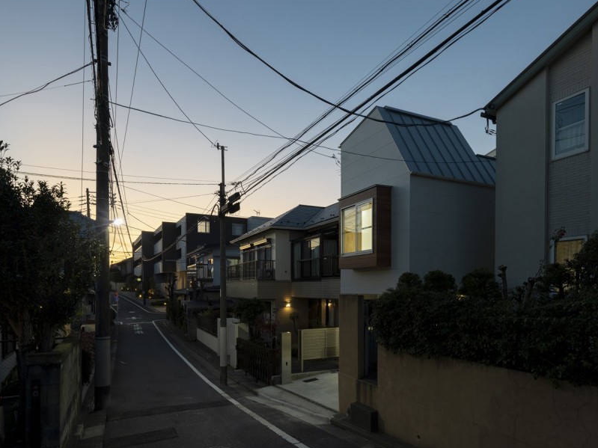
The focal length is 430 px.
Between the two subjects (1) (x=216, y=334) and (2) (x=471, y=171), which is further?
(1) (x=216, y=334)

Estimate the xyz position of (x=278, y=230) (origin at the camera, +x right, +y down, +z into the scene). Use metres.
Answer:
(-1.22, 0.39, 24.37)

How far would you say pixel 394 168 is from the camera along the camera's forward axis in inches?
537

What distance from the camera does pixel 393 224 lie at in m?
13.5

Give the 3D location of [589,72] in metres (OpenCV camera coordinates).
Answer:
(6.19, -3.23, 9.48)

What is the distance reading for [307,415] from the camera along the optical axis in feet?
32.3

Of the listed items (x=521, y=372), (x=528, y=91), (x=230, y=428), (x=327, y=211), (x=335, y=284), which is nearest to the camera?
(x=521, y=372)

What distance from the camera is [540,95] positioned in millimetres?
10460

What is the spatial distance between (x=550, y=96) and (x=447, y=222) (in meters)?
4.53

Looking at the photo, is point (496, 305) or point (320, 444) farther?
point (320, 444)

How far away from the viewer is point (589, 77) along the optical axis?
9460 mm

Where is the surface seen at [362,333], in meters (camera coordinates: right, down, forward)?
(1.34, 2.33, 9.09)

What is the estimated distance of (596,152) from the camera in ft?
29.8

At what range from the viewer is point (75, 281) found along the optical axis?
7274mm

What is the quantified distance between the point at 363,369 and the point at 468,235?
6942 millimetres

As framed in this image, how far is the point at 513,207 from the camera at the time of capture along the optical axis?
11115 millimetres

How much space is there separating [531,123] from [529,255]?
3.19m

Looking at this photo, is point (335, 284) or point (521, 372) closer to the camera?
point (521, 372)

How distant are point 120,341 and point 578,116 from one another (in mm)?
25755

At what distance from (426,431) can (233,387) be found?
823 cm

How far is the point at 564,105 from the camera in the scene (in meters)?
10.0

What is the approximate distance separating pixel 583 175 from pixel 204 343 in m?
19.9

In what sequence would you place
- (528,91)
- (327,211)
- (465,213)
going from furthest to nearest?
(327,211) > (465,213) > (528,91)
